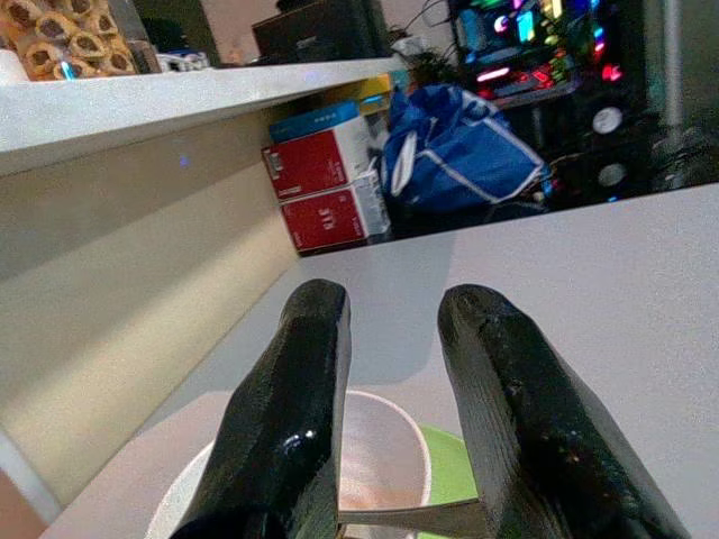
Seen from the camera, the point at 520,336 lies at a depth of three inches.
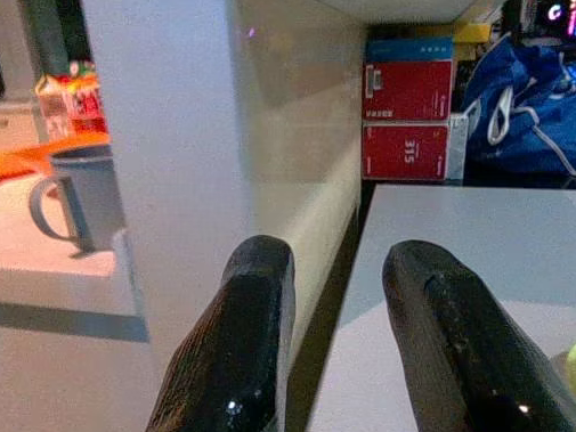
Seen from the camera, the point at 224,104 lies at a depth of ten inches.
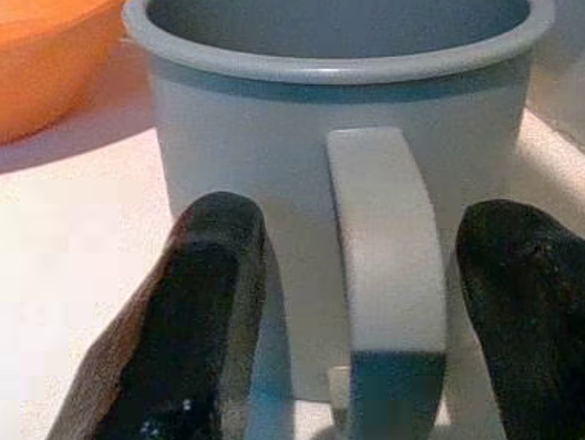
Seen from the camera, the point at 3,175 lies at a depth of nine inches.
